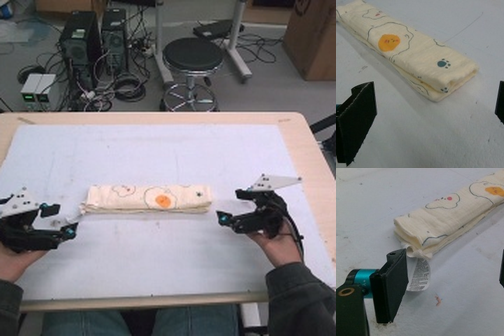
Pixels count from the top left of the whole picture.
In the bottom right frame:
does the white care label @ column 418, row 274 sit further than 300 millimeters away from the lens no
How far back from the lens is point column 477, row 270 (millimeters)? Point column 477, row 270 sits about 181 millimeters away.
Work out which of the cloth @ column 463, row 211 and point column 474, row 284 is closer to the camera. Point column 474, row 284.
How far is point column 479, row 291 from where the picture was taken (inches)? Looks like 6.4 inches.
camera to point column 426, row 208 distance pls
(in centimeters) That's 22.4 centimeters.
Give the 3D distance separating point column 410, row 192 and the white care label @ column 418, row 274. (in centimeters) I'd say 18.7 centimeters.
